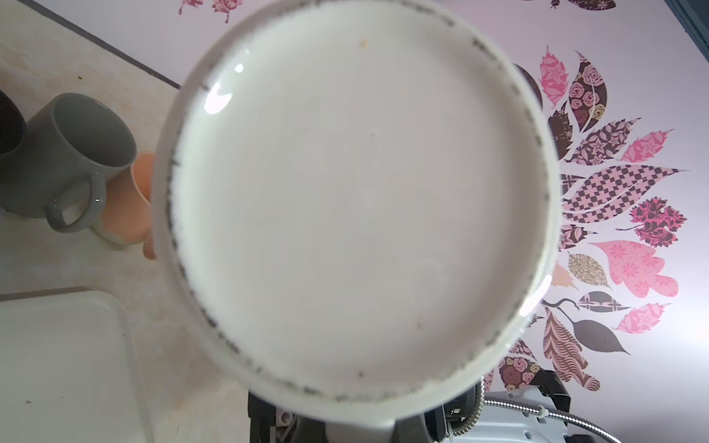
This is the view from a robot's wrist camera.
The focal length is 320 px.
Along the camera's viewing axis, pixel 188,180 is 5.9 cm out.
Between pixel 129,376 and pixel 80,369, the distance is 5.0 cm.
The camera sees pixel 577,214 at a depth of 63.2 cm.
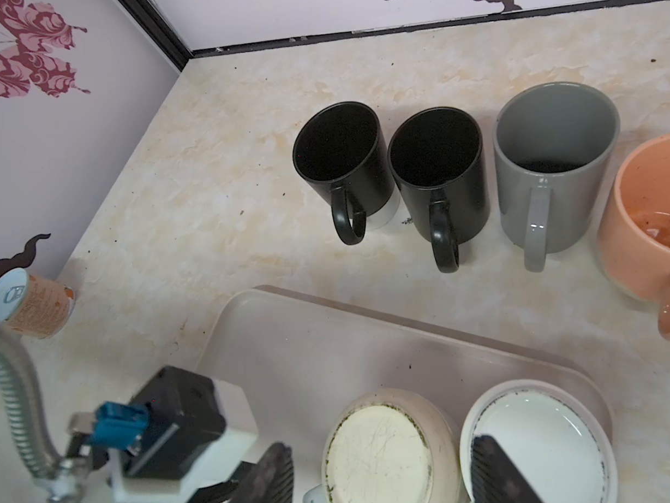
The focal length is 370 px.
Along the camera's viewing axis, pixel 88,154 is 69.4 cm out.
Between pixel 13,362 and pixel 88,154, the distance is 69.7 cm.
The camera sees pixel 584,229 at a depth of 28.9 cm.
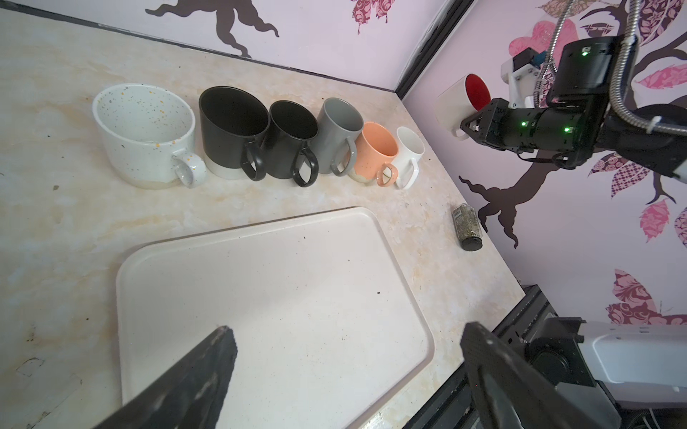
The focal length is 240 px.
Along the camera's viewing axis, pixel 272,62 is 62.5 cm out.
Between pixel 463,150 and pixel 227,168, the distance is 70.0 cm.
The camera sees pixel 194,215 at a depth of 33.0 cm.
